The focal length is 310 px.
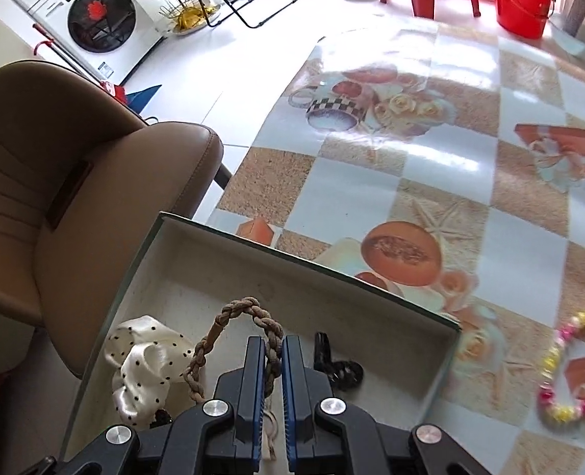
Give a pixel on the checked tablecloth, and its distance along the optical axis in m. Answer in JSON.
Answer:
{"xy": [456, 175], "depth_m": 0.198}

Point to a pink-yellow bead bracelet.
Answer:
(579, 368)

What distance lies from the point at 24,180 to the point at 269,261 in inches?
29.10

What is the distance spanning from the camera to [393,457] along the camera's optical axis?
6.0 centimetres

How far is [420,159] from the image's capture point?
21.1 centimetres

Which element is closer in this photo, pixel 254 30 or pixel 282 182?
pixel 282 182

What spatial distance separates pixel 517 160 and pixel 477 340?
0.446 feet

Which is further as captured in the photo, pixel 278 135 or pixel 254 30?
pixel 254 30

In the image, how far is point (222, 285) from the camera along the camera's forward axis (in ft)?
0.69

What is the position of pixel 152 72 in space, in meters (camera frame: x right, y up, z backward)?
(-0.846, 1.058, -1.626)

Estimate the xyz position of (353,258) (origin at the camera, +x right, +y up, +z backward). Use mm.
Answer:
(39, -13, -199)

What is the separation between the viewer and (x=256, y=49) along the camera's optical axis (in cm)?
133.9

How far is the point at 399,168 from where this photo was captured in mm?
213

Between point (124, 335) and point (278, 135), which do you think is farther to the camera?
point (278, 135)

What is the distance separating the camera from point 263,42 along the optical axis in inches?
53.22

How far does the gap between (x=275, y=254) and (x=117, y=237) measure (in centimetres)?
38.5

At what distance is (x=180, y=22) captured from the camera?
68.30 inches

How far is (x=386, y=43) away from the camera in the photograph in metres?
0.27

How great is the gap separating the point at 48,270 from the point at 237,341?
554 mm

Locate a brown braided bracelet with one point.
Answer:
(227, 333)
